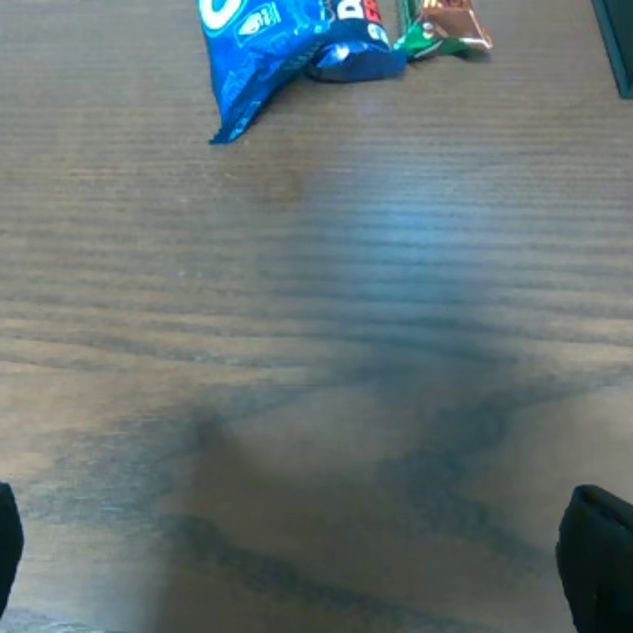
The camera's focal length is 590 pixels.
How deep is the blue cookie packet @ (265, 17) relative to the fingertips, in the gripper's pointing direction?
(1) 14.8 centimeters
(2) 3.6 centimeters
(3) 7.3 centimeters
1
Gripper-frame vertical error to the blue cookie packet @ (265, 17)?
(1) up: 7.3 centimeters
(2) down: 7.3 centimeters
1
